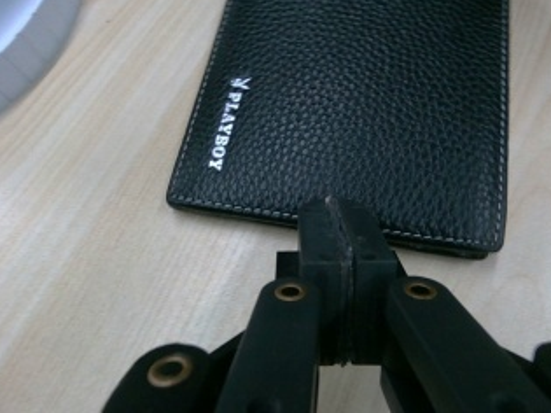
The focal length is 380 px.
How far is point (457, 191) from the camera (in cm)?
11.0
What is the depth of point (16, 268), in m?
0.12
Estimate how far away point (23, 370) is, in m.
0.11
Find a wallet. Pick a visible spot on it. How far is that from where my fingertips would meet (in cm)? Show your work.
Where the fingertips would meet: pixel (333, 228), depth ≈ 11.4 cm
Wallet: pixel (350, 107), depth ≈ 12.2 cm
Forward = object depth - fingertip depth = 12.2 - 11.4 = 0.8 cm
Right of the fingertips ≈ 0.6 cm
Down from the fingertips ≈ -3.8 cm
Distance = √(forward² + right² + down²) = √(0.8² + 0.6² + (-3.8)²) = 3.9 cm
